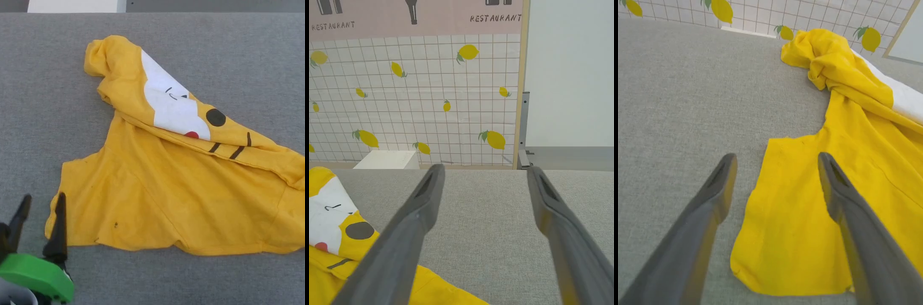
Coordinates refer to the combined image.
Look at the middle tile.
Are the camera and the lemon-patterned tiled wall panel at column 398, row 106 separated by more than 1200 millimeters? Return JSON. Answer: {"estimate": false}
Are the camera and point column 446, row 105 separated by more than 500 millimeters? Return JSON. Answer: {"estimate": true}
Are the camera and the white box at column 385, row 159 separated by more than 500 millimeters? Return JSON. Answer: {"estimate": true}
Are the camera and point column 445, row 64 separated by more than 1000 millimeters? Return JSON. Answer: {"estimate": false}
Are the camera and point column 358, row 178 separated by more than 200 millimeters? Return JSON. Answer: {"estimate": true}
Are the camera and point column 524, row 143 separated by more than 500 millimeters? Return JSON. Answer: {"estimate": true}
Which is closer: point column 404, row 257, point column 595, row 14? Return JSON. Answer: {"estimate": "point column 404, row 257"}
